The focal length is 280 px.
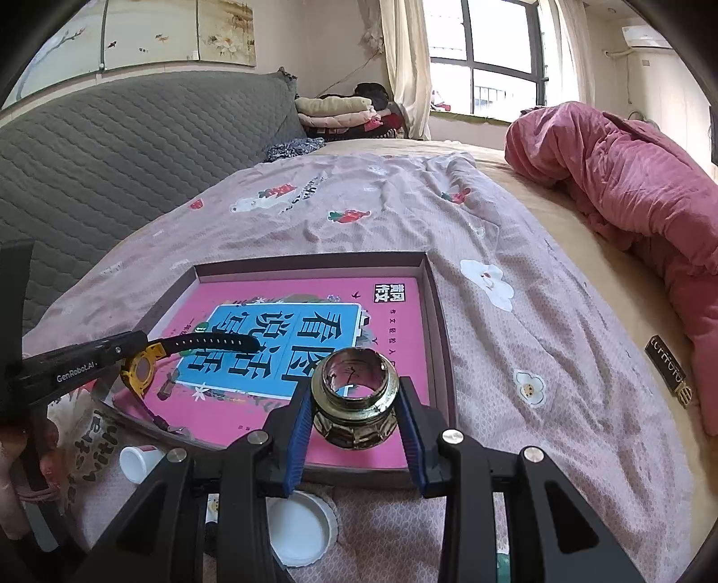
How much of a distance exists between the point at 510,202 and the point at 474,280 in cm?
37.8

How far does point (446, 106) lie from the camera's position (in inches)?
94.53

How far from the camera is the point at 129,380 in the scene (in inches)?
6.70

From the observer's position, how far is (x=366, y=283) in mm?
298

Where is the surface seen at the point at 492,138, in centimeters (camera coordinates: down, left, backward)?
(-175.3, -135.7, -208.6)

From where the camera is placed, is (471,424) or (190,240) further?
(190,240)

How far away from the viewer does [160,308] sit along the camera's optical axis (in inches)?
10.53

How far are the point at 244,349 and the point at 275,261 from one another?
4.97 inches

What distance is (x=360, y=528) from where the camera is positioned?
123 mm

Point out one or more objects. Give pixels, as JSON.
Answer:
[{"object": "pink quilt", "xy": [628, 197]}, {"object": "brass ring fitting", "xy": [355, 399]}, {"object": "window", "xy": [484, 58]}]

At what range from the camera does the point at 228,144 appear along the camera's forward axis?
92.4cm

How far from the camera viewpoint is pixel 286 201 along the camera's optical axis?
1.823ft

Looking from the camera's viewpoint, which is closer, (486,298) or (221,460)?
(221,460)

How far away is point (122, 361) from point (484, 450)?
0.870 feet

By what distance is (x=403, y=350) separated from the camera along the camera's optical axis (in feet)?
0.715

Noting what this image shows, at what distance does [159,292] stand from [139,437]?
235 mm

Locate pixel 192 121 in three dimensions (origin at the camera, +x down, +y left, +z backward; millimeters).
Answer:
(-730, 618, -711)

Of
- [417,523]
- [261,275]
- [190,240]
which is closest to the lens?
[417,523]
